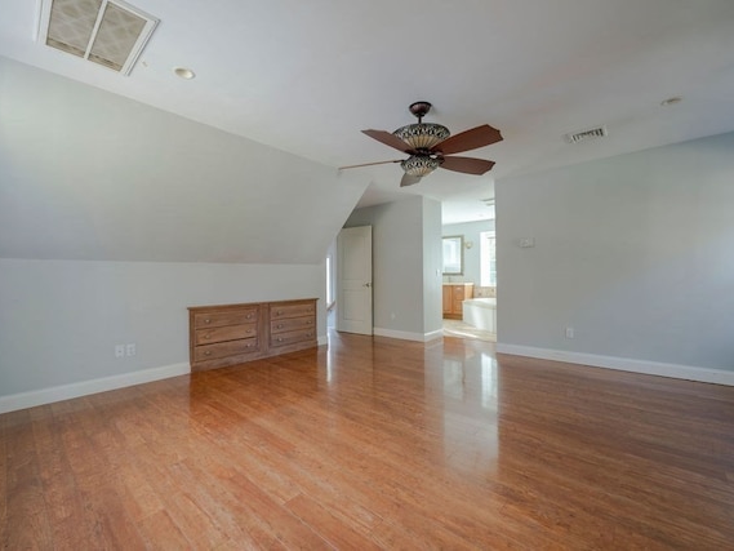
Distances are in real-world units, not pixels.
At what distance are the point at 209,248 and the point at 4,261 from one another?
1711 mm

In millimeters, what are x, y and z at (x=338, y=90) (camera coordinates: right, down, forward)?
(-214, -1368, 2368)

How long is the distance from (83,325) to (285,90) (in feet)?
9.82

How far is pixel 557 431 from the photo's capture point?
7.81 ft

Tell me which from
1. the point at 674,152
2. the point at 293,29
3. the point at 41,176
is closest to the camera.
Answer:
the point at 293,29

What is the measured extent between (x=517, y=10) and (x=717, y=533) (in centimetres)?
267

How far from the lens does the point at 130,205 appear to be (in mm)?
3029

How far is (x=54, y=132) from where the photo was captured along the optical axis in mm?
2327

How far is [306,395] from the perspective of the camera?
310 centimetres

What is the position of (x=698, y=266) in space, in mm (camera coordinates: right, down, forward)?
(3583, -99, 3521)

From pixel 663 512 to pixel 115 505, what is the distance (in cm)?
273

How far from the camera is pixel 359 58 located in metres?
2.02

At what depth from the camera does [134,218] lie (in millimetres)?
3138

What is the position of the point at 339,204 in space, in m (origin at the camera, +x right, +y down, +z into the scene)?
(-0.39, -1.01, 4.56)

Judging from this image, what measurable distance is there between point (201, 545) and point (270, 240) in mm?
3487

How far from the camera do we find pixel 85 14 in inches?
65.4

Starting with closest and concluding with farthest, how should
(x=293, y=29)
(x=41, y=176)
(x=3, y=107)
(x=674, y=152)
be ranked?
(x=293, y=29) → (x=3, y=107) → (x=41, y=176) → (x=674, y=152)

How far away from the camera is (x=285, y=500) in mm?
1655

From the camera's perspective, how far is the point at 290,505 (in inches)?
63.8

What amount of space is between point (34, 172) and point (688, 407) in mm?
5728

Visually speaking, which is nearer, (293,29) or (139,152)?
(293,29)

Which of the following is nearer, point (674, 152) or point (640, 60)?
point (640, 60)

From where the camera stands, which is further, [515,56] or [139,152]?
[139,152]
